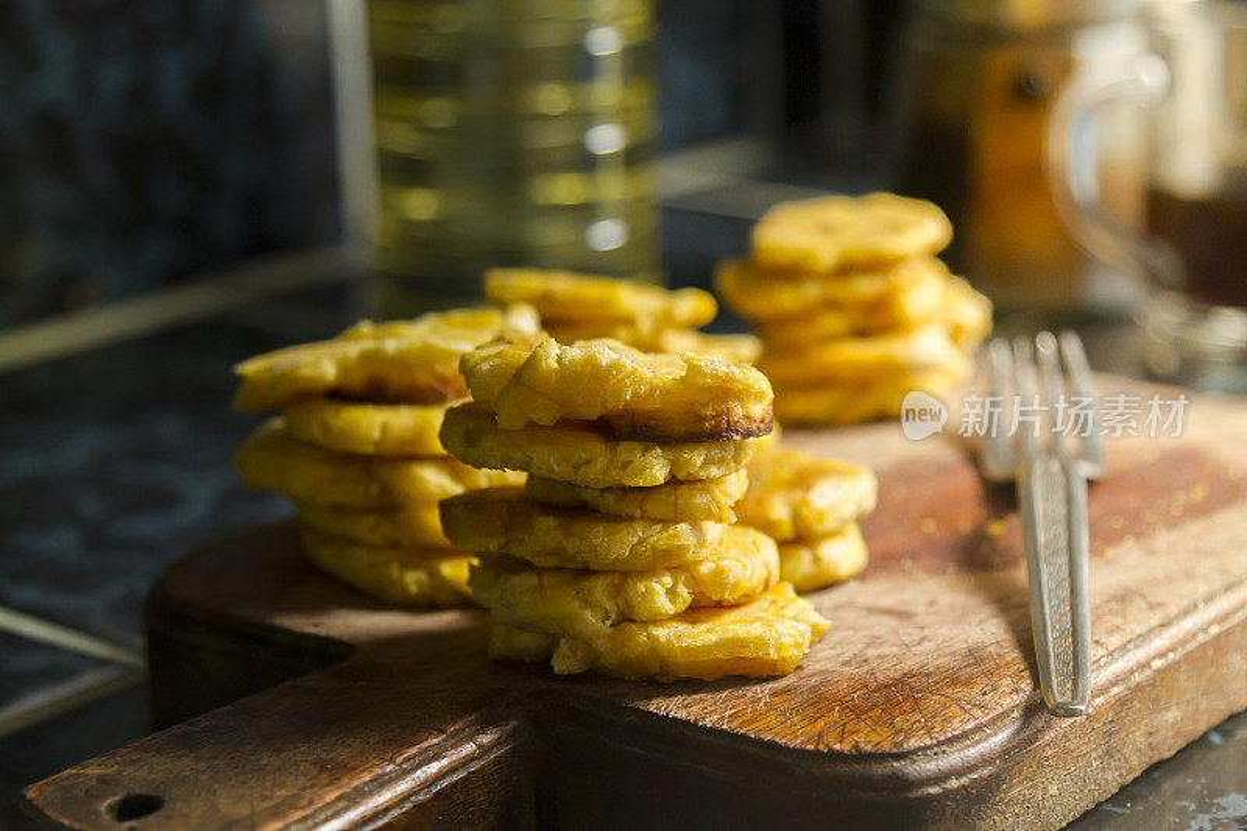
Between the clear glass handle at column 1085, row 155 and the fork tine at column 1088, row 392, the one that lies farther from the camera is the clear glass handle.
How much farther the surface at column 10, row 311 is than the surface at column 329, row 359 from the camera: 26.0 centimeters.
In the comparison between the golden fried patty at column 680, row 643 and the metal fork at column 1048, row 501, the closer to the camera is the golden fried patty.
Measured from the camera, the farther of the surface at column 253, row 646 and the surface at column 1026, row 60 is the surface at column 1026, row 60.
